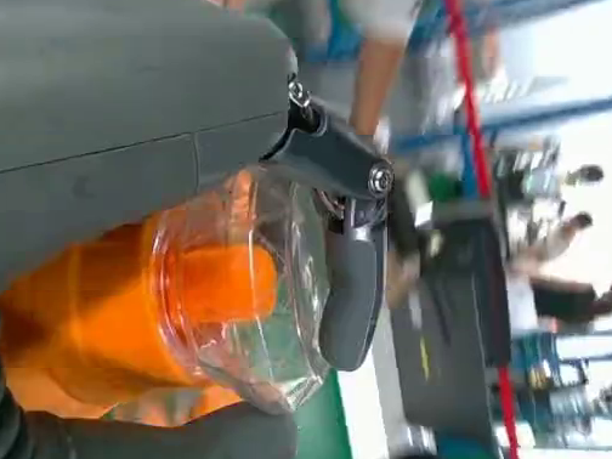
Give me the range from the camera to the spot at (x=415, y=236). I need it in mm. 749 mm, roughly.
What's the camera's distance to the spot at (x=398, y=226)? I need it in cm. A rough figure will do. Roughly 75 cm.
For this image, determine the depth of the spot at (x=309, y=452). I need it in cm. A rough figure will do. It's about 70 cm away.
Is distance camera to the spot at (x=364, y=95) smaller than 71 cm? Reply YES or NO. NO
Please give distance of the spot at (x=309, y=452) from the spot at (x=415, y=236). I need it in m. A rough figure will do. Roughly 0.34 m in a straight line.
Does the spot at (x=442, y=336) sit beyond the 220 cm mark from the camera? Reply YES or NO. NO
